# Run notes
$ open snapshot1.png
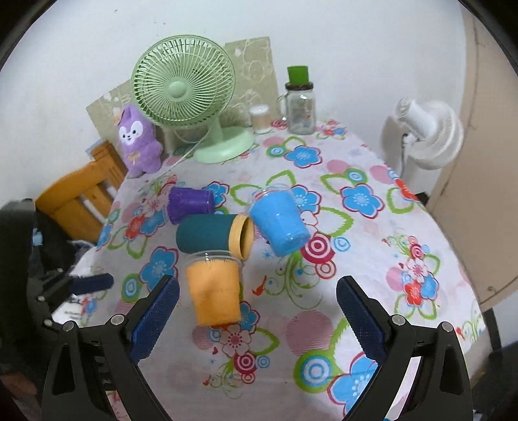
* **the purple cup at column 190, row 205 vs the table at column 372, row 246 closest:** The table.
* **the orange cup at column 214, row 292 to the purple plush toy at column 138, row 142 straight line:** 19.0 inches.
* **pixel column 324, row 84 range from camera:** 20.2 inches.
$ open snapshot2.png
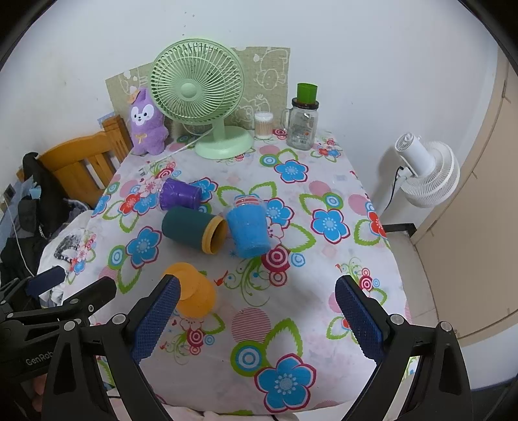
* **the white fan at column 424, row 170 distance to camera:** 20.0 inches.
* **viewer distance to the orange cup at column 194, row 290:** 8.8 inches.
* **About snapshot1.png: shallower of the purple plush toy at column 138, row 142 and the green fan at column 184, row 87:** The green fan.
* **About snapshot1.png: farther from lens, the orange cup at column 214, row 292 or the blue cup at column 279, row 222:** The blue cup.
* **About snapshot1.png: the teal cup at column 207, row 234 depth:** 10.6 inches.
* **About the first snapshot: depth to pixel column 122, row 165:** 22.2 inches.
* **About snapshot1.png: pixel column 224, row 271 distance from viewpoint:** 8.7 inches.
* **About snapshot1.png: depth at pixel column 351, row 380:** 6.2 inches.
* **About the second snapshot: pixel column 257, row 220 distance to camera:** 12.4 inches.
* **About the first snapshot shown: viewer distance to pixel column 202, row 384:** 7.2 inches.
